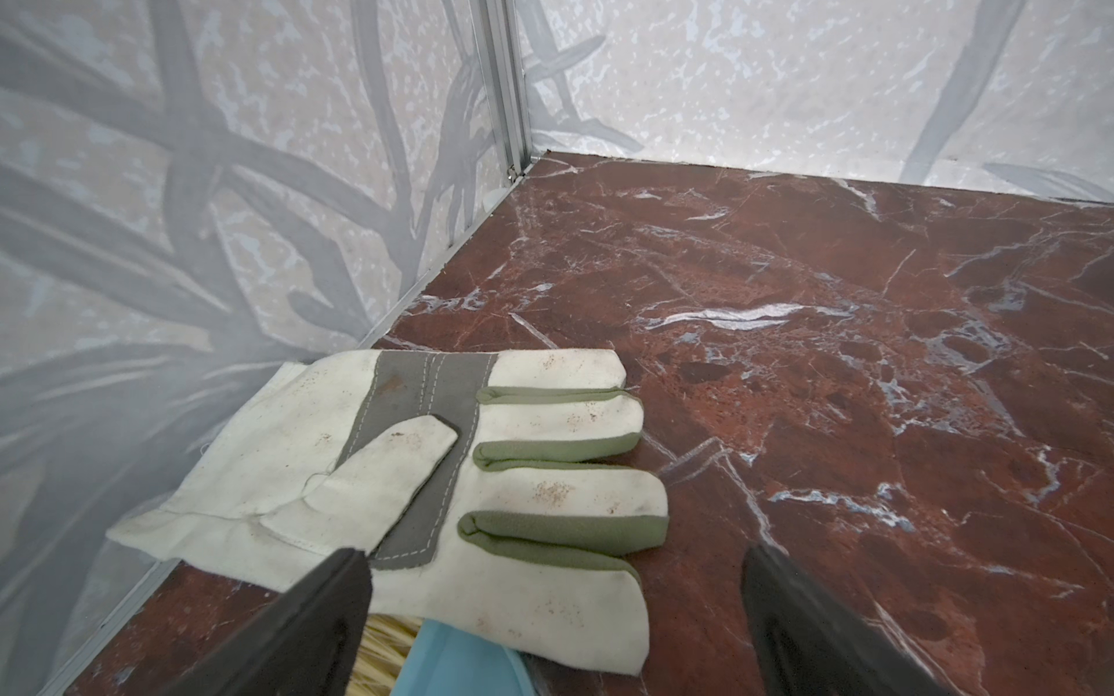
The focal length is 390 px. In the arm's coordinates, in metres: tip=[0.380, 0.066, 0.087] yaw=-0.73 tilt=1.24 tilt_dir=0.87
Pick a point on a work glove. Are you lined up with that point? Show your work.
Work glove: at (422, 482)
Spot straight below the gripper: (571, 629)
Offset right in the picture ≈ -0.069 m
Offset up in the picture ≈ 0.056 m
Picture right, in the arm's axes = (cos(yaw), sin(yaw)) = (cos(-0.73), sin(-0.73)) = (0.745, -0.667)
Picture up, in the arm's axes = (-sin(yaw), cos(yaw)) = (0.667, 0.745)
Move = offset right * picture right + offset up * picture up = -0.069 * (0.745, -0.667) + 0.056 * (0.667, 0.745) = (-0.014, 0.088) m
Goal = tip + move = (0.380, 0.066) + (-0.014, 0.088) = (0.366, 0.154) m
Length of the move = sqrt((-0.014)^2 + 0.088^2) = 0.089 m
Lined up (within 0.02 m)? 0.089 >= 0.02, so no
